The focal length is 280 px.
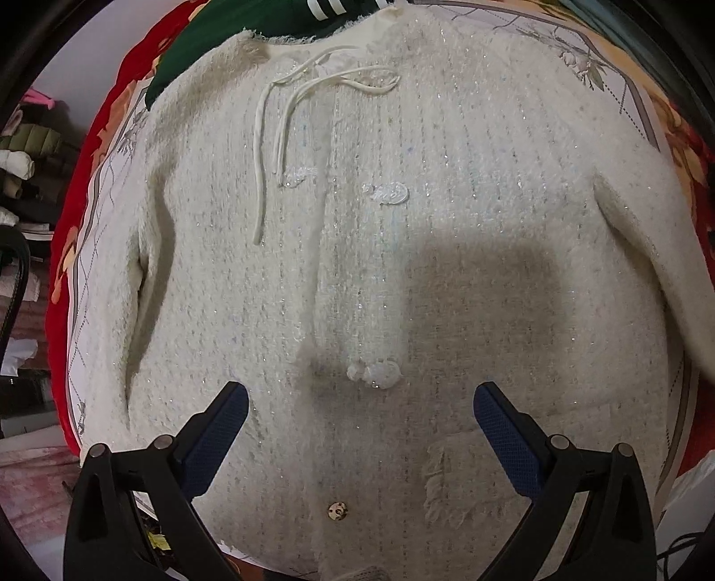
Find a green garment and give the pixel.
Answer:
(233, 31)

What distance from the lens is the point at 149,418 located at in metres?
0.198

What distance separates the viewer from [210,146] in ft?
0.647

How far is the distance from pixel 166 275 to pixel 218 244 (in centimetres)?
6.4

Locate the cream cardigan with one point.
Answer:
(380, 267)

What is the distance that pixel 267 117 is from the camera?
19.1 centimetres

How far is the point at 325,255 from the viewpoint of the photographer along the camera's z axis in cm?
17.9

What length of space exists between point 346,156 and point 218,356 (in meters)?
0.176

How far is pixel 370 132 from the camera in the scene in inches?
6.98

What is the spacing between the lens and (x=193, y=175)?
0.198 meters

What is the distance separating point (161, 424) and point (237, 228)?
0.204 meters

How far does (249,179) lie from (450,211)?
0.151 m

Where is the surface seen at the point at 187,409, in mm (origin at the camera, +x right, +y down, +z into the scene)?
(-151, 101, 191)

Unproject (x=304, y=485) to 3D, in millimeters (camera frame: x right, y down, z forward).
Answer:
(-42, 146, 171)

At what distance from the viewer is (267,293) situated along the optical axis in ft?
0.602

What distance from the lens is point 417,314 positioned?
0.549 feet
